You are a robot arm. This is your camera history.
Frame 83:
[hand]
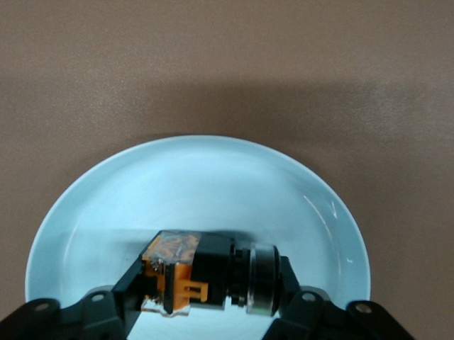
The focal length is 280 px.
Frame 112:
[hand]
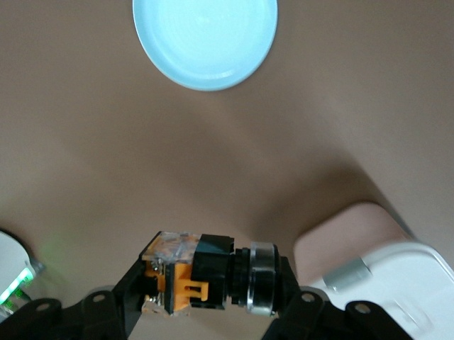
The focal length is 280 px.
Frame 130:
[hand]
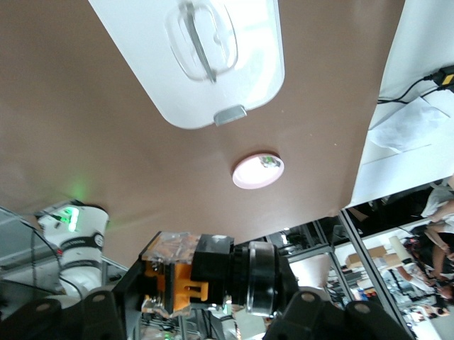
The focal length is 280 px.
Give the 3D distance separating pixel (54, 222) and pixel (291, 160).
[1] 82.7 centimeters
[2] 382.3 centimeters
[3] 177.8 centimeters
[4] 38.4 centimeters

1

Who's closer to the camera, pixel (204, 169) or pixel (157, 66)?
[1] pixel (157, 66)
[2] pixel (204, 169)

1

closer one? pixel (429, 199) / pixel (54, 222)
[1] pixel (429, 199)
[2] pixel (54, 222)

2

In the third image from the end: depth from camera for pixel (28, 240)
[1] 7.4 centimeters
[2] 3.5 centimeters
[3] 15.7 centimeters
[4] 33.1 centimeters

3

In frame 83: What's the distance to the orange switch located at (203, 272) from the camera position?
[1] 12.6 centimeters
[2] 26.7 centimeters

1

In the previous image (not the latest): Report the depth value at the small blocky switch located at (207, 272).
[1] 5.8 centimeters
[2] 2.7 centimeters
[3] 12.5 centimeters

3

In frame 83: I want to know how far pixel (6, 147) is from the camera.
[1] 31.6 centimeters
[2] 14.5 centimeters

2

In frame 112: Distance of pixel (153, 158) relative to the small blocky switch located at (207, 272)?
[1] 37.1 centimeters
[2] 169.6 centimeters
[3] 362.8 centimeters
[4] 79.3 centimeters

1

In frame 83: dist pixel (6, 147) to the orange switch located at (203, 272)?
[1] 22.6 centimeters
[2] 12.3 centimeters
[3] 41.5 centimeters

2

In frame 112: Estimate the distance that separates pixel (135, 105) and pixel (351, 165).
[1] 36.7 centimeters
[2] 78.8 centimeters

1

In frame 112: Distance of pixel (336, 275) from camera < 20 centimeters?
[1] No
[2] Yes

1

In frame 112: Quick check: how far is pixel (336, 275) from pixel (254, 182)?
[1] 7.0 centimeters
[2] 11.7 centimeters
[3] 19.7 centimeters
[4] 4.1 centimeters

3

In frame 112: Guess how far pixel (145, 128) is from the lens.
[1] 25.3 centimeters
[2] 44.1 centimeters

2

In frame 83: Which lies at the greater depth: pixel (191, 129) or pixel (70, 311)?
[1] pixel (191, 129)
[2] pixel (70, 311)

1

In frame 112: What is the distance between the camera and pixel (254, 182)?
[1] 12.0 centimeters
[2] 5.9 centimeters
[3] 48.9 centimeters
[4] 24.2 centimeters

3

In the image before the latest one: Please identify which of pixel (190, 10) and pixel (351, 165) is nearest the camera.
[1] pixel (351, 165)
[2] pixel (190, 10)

2

